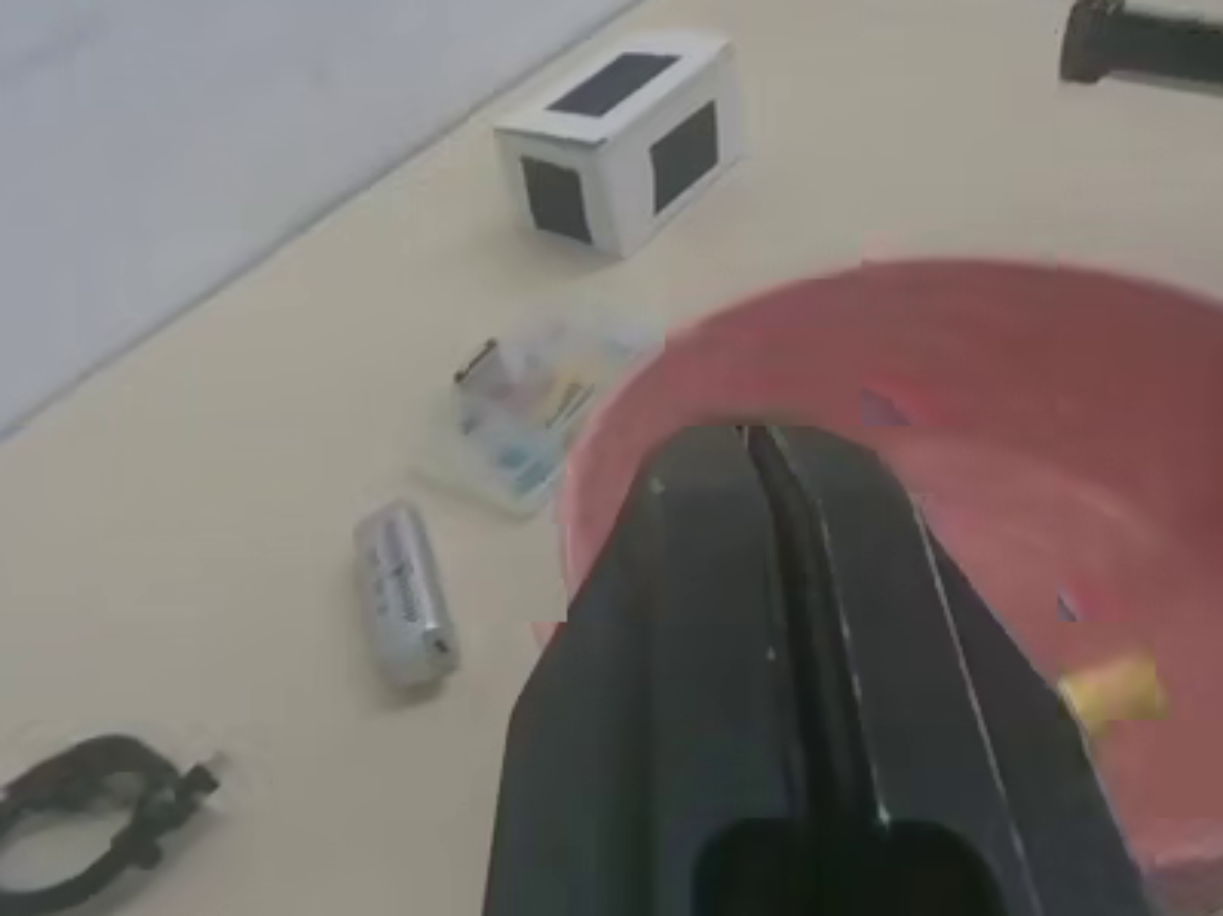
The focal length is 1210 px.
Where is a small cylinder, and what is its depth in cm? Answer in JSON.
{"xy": [406, 595], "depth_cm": 38.4}
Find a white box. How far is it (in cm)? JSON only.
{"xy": [626, 142], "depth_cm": 53.3}
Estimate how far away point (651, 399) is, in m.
0.253
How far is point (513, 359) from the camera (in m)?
0.521
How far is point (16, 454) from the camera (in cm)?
53.1
